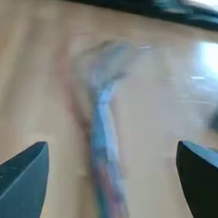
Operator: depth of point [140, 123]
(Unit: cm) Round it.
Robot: I'd estimate 31 centimeters.
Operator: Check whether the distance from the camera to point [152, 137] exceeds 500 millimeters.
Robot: No
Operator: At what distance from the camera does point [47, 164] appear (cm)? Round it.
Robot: Looks like 10 centimeters.
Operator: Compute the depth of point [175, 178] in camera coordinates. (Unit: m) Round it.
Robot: About 0.27 meters.
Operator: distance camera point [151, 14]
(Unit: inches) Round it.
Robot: 22 inches.
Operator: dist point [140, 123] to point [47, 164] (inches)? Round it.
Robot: It comes to 9 inches.
